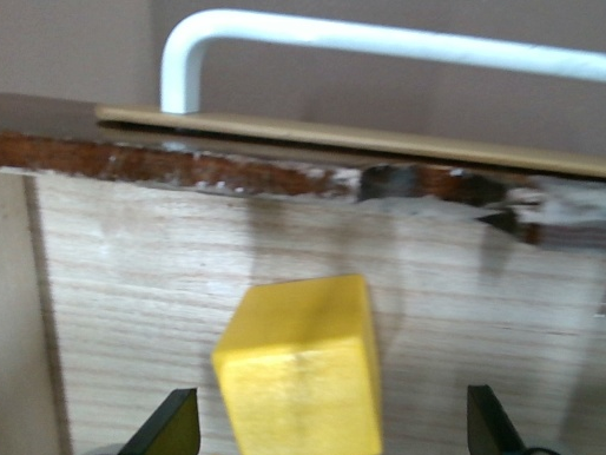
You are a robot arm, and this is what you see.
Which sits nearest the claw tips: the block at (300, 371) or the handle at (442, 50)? The block is the closer one.
